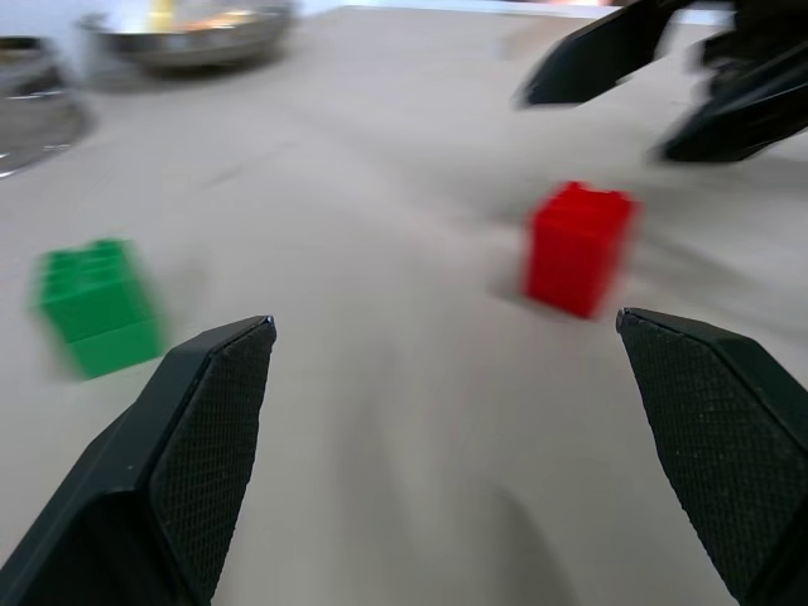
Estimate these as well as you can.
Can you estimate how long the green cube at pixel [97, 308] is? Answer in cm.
My estimate is 4.6 cm.

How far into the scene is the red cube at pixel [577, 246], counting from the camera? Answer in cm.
Estimated at 17.5 cm.

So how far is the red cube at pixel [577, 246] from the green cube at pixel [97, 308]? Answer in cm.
That's roughly 16.5 cm.

